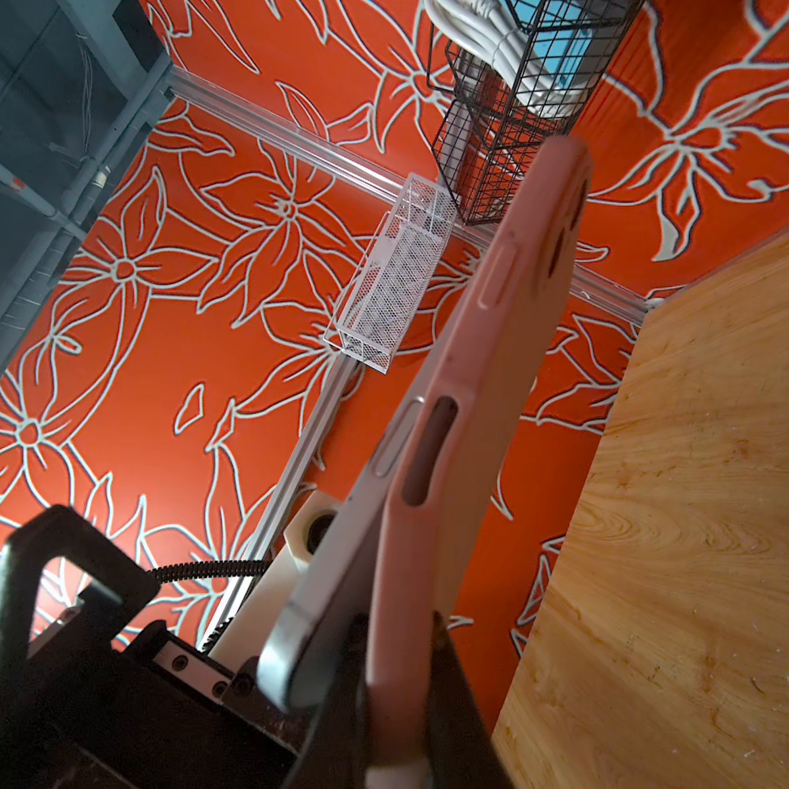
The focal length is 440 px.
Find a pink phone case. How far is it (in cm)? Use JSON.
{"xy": [515, 297], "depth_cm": 9.9}
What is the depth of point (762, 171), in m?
0.473
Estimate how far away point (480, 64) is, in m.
0.482
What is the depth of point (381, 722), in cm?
6.6
